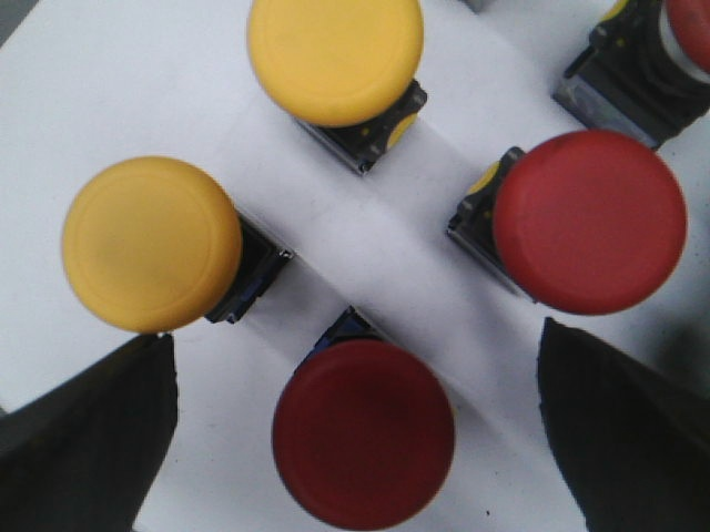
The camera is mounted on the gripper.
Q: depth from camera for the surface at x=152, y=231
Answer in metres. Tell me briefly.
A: I'd say 0.119 meters.
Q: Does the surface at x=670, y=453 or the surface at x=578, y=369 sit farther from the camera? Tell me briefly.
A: The surface at x=578, y=369, I'd say.
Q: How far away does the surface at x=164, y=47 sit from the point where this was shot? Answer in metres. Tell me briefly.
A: 0.194 meters, roughly.
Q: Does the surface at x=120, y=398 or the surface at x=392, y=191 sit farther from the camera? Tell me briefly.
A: The surface at x=392, y=191 is deeper.
